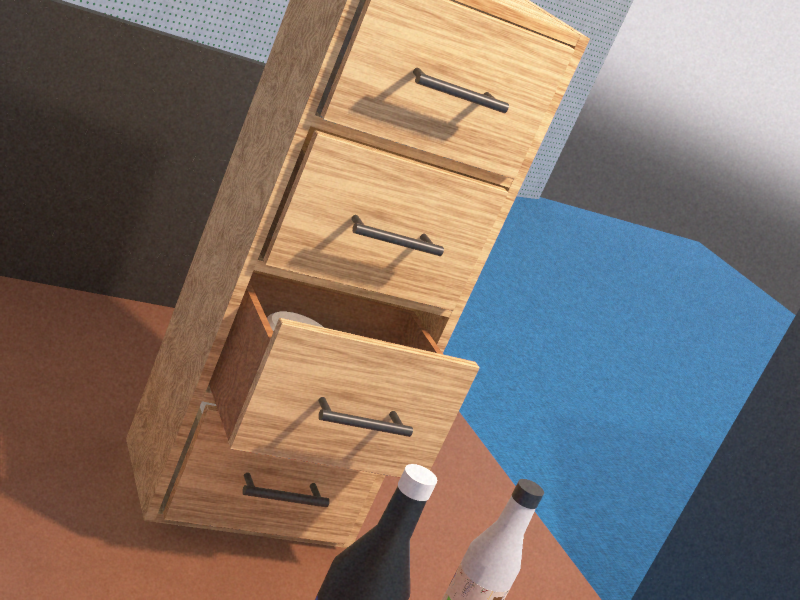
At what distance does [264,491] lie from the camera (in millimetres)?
1308

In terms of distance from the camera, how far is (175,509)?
1323 mm

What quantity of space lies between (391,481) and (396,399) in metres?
0.437

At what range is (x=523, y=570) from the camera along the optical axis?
1.565m

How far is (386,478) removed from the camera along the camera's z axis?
5.379 ft

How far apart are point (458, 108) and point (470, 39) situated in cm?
7.1

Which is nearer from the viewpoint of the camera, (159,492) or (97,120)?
(159,492)

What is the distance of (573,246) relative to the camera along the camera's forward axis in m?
5.936

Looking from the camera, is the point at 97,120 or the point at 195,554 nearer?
the point at 195,554

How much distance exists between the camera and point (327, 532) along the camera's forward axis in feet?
4.621

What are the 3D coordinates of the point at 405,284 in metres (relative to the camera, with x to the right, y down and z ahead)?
(0.006, -0.017, 1.280)

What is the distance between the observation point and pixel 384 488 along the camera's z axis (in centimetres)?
161.3

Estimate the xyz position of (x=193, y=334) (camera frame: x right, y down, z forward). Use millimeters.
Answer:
(-229, 38, 1319)

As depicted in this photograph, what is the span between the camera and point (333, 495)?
1.385 m

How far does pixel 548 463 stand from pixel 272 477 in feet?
7.465

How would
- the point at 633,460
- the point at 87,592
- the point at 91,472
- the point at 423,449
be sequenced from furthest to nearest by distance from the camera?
the point at 633,460 → the point at 91,472 → the point at 423,449 → the point at 87,592

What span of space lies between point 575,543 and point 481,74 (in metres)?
2.172
